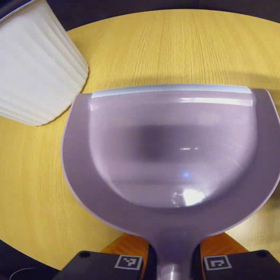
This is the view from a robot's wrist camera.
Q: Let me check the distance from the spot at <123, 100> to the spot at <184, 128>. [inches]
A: 2.7 in.
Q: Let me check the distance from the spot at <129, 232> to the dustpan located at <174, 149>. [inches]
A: 3.6 in.
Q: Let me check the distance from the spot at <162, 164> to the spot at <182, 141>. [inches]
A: 1.2 in.
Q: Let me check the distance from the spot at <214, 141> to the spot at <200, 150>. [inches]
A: 0.7 in.
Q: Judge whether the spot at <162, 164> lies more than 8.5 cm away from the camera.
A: Yes.
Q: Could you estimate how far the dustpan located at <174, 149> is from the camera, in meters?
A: 0.155 m.
